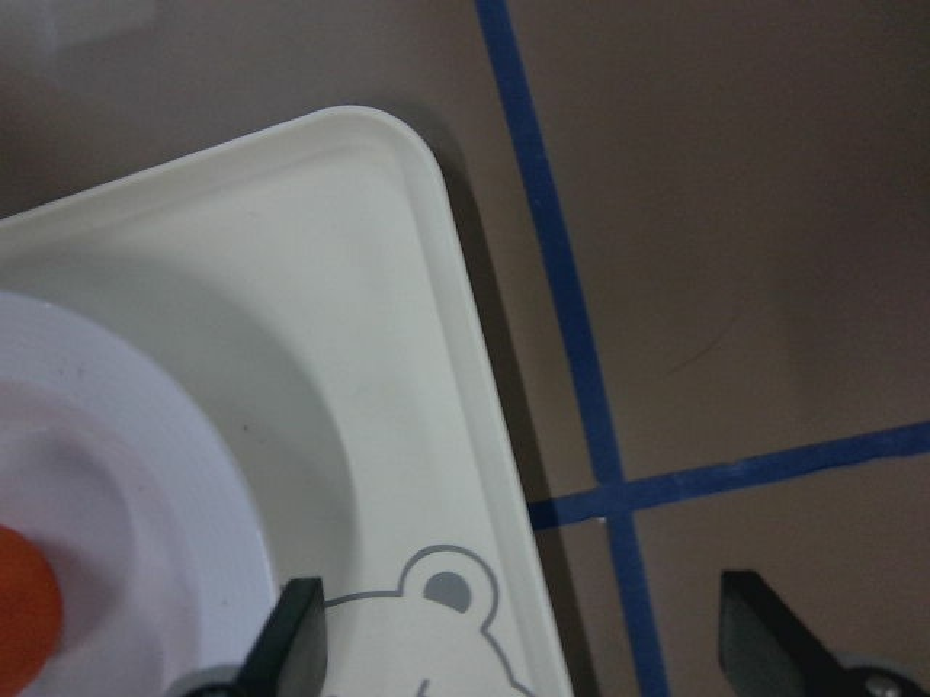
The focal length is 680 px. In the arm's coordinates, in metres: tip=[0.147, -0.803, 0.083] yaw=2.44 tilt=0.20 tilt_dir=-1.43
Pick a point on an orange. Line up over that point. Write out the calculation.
Orange: at (31, 596)
Where the gripper would land: (535, 520)
Error right in the picture ≈ -0.185 m
Error up in the picture ≈ -0.028 m
Picture right, in the arm's axes = (cos(yaw), sin(yaw)) = (cos(2.44), sin(2.44)) = (-0.764, 0.645)
Picture up, in the arm's axes = (-sin(yaw), cos(yaw)) = (-0.645, -0.764)
Move = error right × picture right + error up × picture up = -0.185 × (-0.764, 0.645) + (-0.028) × (-0.645, -0.764) = (0.159, -0.098) m
New position = tip + move = (0.147, -0.803) + (0.159, -0.098) = (0.306, -0.901) m
Distance to move = √(0.159² + (-0.098)²) = 0.187 m
Lined up to begin with (within 0.02 m)? 0.187 ≥ 0.02, so no
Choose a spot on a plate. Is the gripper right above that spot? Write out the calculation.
Plate: at (121, 479)
Where the gripper would land: (535, 520)
Error right in the picture ≈ -0.154 m
Error up in the picture ≈ 0.014 m
Picture right, in the arm's axes = (cos(yaw), sin(yaw)) = (cos(2.44), sin(2.44)) = (-0.764, 0.645)
Picture up, in the arm's axes = (-sin(yaw), cos(yaw)) = (-0.645, -0.764)
Move = error right × picture right + error up × picture up = -0.154 × (-0.764, 0.645) + 0.014 × (-0.645, -0.764) = (0.109, -0.110) m
New position = tip + move = (0.147, -0.803) + (0.109, -0.110) = (0.256, -0.913) m
Distance to move = √(0.109² + (-0.110)²) = 0.155 m
Lined up (within 0.02 m)? 0.155 ≥ 0.02, so no
